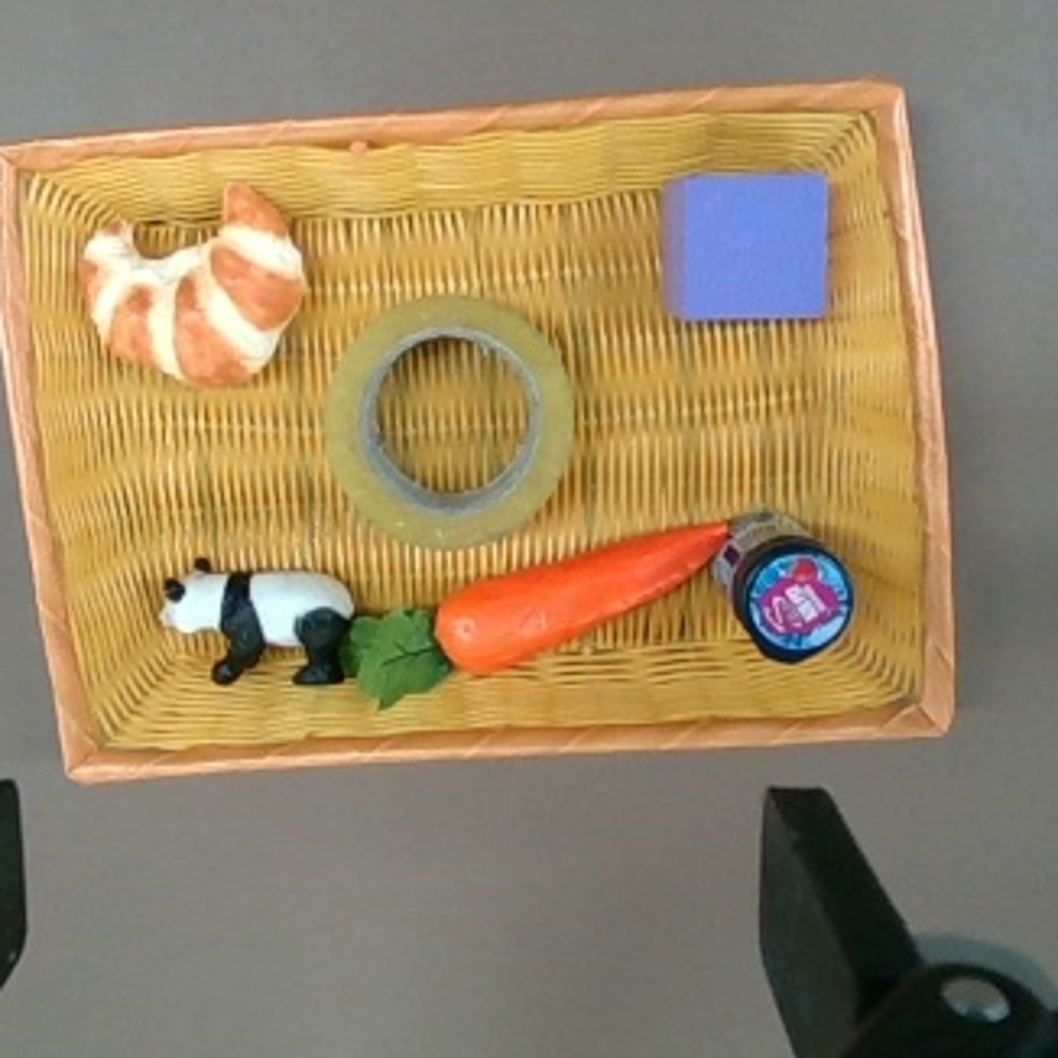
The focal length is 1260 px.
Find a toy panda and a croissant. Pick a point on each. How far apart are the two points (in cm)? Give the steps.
Toy panda: pixel (254, 608), depth: about 58.4 cm
Croissant: pixel (206, 309), depth: about 55.5 cm
Gap in the image plane: about 13.8 cm
Depth gap = 58.4 - 55.5 = 2.9 cm
Total distance = sqrt(gap in the image plane^2 + depth gap^2) = sqrt(13.8^2 + 2.9^2) = 14.1 cm
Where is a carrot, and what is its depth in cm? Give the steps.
Position in the image: (520, 615)
Opposite edges: (438, 643), (718, 549)
Size in the image = sqrt((718 - 438)^2 + (643 - 549)^2) = 295 px
Actual size: about 13.7 cm
Depth = focal length * actual size / size in the image = 1260 * 13.7 / 295 = 58.5 cm
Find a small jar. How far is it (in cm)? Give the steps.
Position in the image: (780, 582)
Opposite edges: (738, 613), (830, 551)
Size in the image = sqrt((830 - 738)^2 + (613 - 551)^2) = 111 px
Actual size: about 4.6 cm
Depth = focal length * actual size / size in the image = 1260 * 4.6 / 111 = 52.2 cm
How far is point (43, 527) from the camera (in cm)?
55.5
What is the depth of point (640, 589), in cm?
58.0
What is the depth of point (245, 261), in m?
0.555
